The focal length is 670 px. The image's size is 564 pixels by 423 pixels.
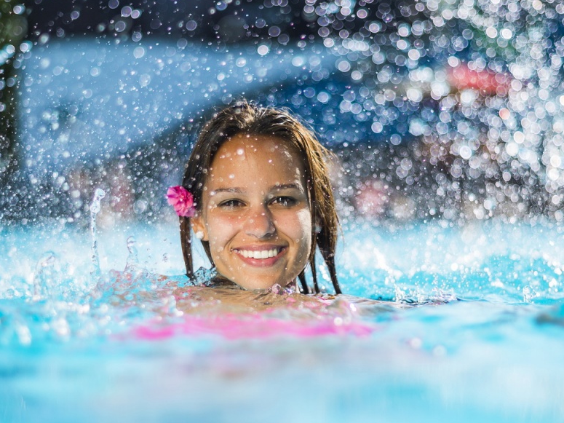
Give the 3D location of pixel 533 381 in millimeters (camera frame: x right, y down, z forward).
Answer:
(499, 338, 1362)

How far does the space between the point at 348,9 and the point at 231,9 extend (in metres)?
2.04

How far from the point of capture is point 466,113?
33.7ft

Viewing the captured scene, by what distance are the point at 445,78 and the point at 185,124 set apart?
12.9 feet

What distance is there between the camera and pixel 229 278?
256 cm

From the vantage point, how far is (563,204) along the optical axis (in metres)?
9.07

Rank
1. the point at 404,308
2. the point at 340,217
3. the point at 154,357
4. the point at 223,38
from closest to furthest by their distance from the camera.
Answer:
the point at 154,357 < the point at 404,308 < the point at 340,217 < the point at 223,38

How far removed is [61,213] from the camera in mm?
9216

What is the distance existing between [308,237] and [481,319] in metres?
0.72

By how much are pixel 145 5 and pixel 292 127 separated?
24.2 feet

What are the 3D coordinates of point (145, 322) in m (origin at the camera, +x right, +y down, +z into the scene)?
(-0.39, 0.32, 1.92)

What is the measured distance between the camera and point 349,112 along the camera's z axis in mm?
10829

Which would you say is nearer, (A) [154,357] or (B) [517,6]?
(A) [154,357]

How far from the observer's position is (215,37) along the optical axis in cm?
1010

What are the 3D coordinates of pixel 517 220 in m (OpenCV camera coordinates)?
(3.13, 0.12, 9.12)

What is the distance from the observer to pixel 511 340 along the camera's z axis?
5.64ft

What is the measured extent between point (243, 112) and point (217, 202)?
1.25 ft

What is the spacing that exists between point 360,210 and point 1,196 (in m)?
4.82

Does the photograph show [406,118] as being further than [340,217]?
Yes

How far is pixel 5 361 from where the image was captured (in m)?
1.48

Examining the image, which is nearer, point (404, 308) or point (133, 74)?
point (404, 308)

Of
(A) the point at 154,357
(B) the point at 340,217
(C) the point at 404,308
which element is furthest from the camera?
(B) the point at 340,217

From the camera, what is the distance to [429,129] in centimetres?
1038
